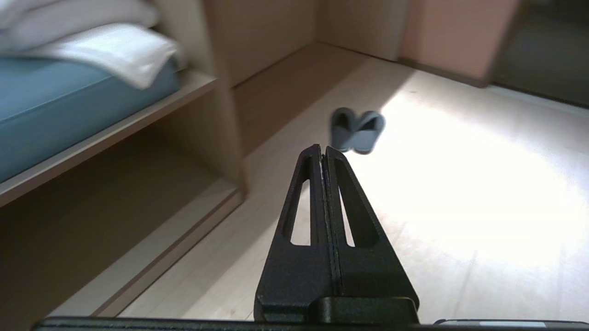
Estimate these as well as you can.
Q: If I drew a straight line from the surface at <539, 274> to the surface at <264, 85>, how long would it be in centimeters? Tell me briefly.
A: They're about 125.4 centimetres apart.
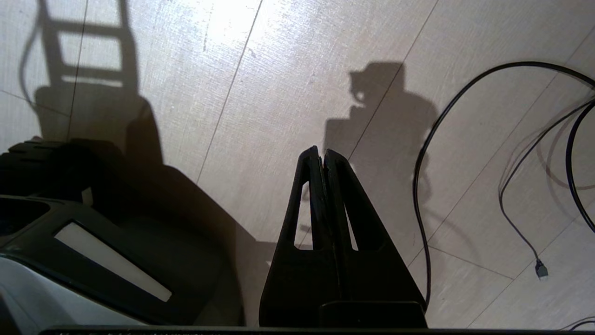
Q: If I drew a straight line from the surface at <60, 204> to the surface at <410, 221>, how long would it be in centimeters? Tell me briefly.
A: They're about 47.6 centimetres apart.
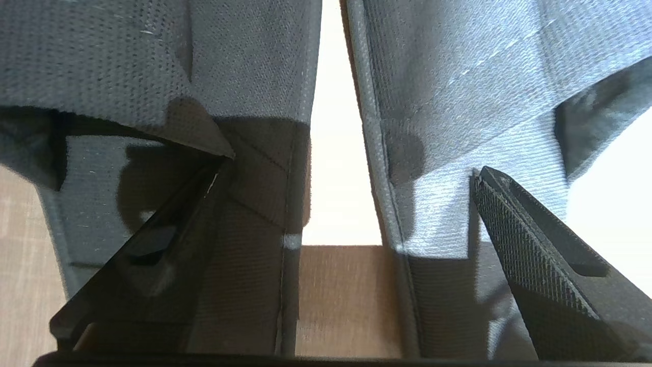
Q: If I drew a straight line from the surface at <314, 345> to the surface at <567, 79>, how long would it be in centimeters? Tell me briefly.
A: They're about 13.0 centimetres apart.
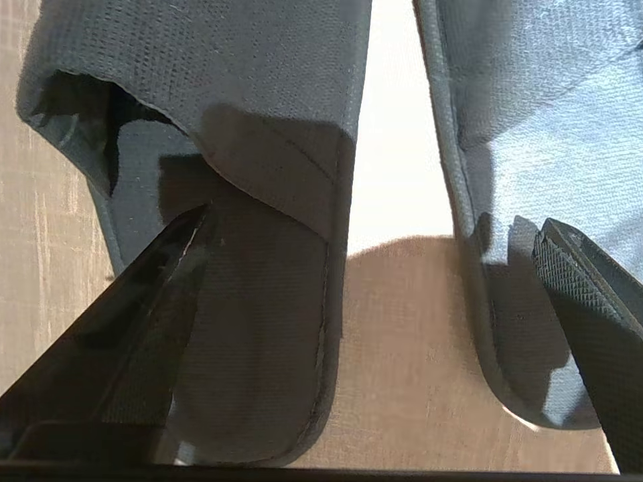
Q: If I drew a straight line from the surface at <493, 66> to the surface at <485, 387>, how long would it be in centimeters? Tell me briefly.
A: They're about 12.1 centimetres apart.
